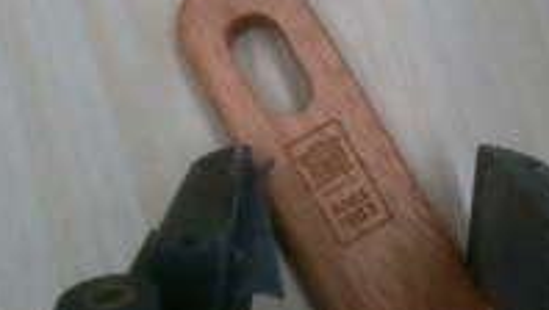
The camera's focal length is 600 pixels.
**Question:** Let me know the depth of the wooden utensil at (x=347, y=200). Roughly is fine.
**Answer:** Approx. 0.11 meters

